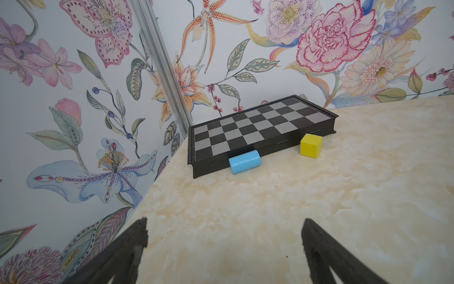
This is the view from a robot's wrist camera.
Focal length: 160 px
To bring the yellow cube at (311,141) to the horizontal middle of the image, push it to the left.
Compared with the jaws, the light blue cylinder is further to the right in the image.
